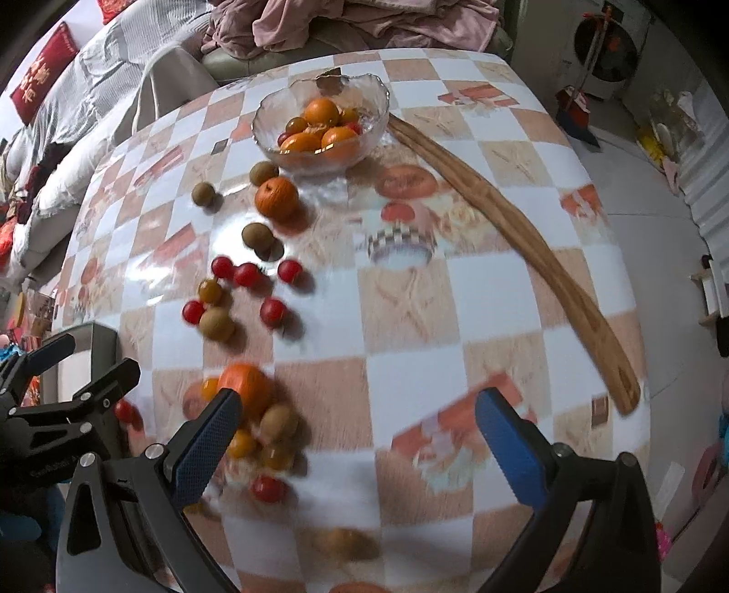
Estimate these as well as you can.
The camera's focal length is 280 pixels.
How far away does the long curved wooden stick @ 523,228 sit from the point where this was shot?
18.4 cm
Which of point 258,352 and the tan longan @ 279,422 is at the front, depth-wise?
the tan longan @ 279,422
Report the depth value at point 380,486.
16.4 cm
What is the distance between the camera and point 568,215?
19.1 cm
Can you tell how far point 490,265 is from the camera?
19.2 cm
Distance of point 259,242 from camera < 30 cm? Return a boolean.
true
